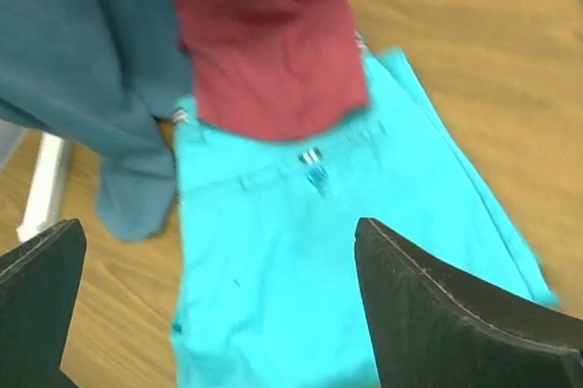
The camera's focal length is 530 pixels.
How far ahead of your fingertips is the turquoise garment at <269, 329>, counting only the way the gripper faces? About 8.3 cm.
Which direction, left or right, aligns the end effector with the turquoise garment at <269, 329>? For the turquoise garment at <269, 329>, it's right.
